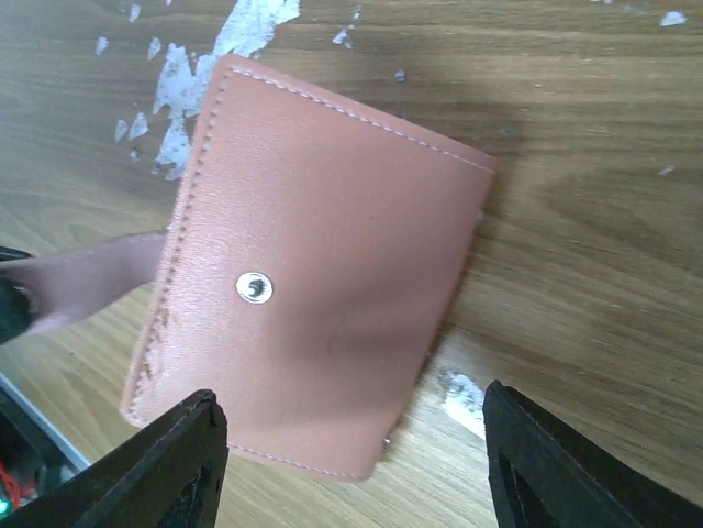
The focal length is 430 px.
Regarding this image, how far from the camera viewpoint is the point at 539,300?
0.379ft

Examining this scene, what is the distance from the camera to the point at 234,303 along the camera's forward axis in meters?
0.114

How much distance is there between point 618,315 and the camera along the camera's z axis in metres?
0.106

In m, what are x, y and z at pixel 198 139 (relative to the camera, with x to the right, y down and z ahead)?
(-0.038, -0.031, 0.105)

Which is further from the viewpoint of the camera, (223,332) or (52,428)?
(52,428)

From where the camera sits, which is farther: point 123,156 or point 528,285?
point 123,156

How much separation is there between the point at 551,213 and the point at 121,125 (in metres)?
0.217

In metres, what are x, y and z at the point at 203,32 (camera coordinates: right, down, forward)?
(-0.066, -0.102, 0.187)

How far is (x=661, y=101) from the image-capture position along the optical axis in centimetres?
9.9

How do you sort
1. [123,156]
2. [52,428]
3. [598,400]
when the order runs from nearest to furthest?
[598,400]
[123,156]
[52,428]

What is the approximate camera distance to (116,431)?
0.781 ft

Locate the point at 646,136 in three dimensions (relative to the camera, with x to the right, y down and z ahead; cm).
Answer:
(7.0, -3.1, 10.1)

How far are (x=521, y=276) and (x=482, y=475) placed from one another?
0.060 meters

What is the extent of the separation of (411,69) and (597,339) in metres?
0.095

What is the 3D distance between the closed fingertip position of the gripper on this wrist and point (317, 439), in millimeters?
39

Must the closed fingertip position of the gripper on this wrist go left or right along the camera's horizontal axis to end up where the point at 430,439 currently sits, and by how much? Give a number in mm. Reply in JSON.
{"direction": "right", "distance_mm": 24}

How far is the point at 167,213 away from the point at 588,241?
0.178 m

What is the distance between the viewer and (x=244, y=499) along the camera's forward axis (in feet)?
0.599

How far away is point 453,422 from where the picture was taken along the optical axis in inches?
5.13

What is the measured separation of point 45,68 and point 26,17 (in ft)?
0.150

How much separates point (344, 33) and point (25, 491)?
354 mm

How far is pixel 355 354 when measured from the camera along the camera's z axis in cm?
12.1

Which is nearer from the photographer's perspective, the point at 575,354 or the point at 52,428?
the point at 575,354

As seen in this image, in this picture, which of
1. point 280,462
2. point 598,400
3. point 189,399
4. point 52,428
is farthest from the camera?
point 52,428

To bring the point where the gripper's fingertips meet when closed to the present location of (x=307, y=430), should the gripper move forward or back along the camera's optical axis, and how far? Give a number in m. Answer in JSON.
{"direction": "forward", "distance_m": 0.031}

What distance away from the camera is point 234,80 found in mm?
100

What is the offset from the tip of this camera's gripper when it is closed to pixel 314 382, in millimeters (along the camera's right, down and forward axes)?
(-11, 0, 27)
